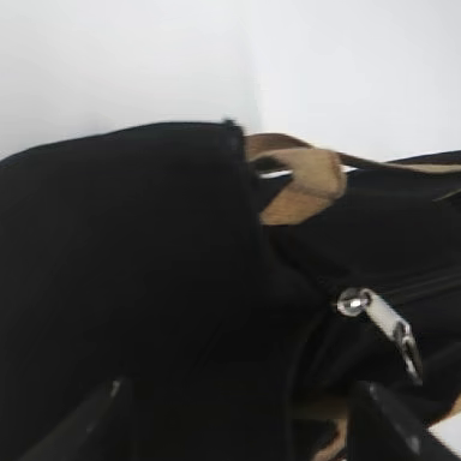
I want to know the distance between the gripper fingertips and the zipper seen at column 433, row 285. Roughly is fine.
approx. 141 mm
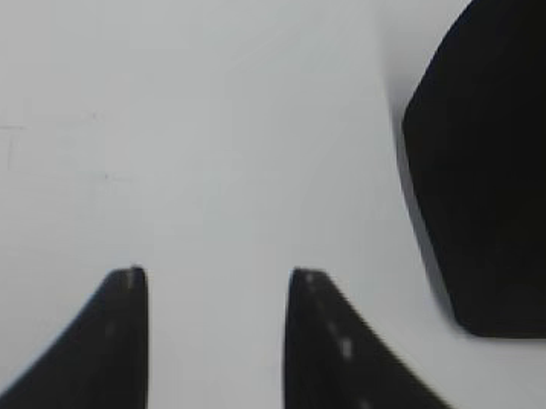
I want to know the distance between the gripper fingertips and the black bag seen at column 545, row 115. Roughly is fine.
approx. 270 mm
